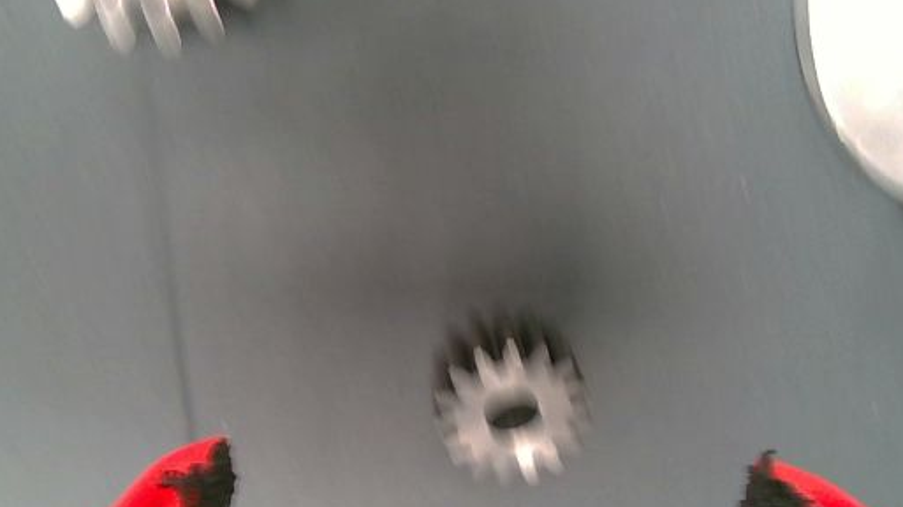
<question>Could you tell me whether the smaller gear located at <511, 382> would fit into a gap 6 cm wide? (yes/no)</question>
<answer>yes</answer>
